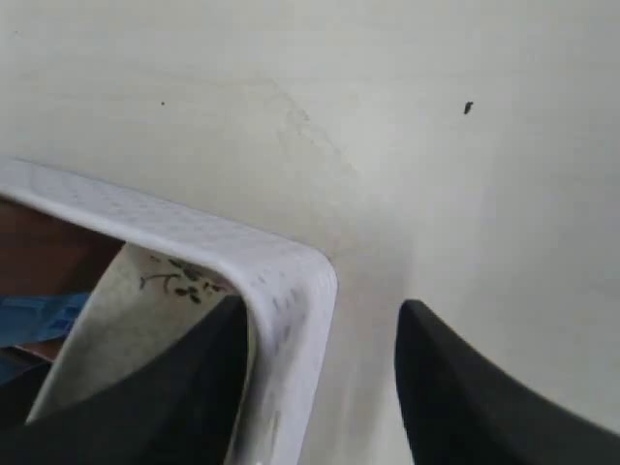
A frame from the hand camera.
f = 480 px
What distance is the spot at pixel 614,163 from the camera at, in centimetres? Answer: 16 centimetres.
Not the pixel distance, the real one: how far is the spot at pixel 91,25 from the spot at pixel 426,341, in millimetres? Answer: 216 millimetres.
